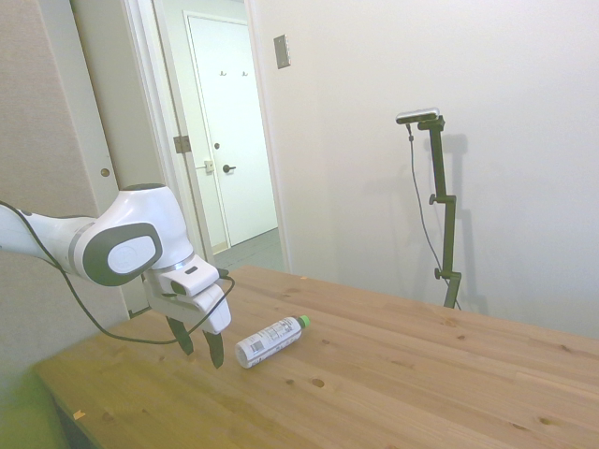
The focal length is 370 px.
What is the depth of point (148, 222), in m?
0.557
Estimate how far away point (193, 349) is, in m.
0.738
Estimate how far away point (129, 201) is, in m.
0.553
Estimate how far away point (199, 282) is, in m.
0.587
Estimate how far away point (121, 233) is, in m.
0.519
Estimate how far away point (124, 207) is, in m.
0.548
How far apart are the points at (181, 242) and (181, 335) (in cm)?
21.5
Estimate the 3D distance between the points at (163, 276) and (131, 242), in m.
0.093
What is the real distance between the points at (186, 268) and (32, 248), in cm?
21.9
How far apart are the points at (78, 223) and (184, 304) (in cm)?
21.2
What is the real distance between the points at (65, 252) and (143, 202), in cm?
13.2
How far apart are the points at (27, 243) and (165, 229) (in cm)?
18.8
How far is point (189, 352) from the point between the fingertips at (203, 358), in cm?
4.0
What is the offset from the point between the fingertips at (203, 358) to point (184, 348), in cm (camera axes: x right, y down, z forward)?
-4.0, -1.6, 1.2
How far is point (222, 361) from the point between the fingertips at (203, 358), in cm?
4.9
